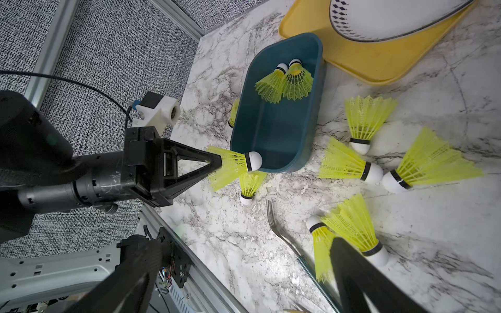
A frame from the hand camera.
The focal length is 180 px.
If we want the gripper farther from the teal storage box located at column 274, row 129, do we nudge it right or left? Left
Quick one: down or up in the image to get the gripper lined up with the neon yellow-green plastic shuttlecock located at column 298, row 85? Up
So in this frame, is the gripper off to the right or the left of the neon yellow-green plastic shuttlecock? Left
